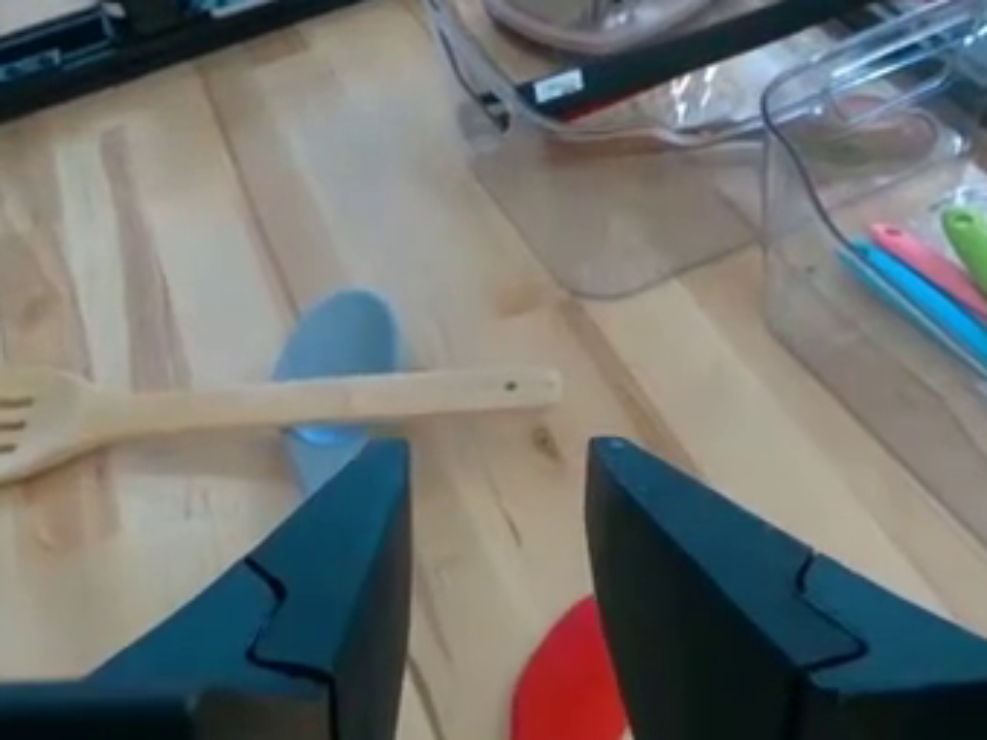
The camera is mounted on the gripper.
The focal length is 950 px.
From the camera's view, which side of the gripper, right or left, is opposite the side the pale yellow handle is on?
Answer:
Right
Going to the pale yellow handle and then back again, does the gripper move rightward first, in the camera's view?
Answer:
No
